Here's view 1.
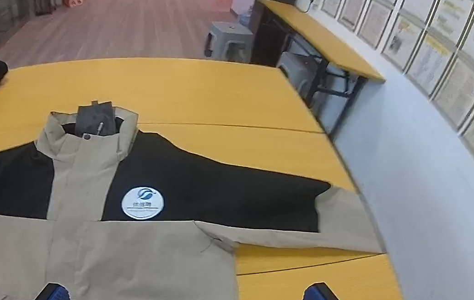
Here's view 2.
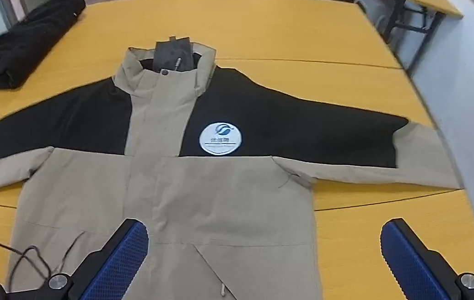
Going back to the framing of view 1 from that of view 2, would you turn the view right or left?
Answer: Right.
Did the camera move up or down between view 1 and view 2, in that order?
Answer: Down.
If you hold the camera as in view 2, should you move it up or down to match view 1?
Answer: Up.
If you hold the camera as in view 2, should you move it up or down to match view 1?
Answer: Up.
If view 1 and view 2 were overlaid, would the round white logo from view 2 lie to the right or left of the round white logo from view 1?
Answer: Right.
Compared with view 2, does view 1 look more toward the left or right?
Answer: Right.
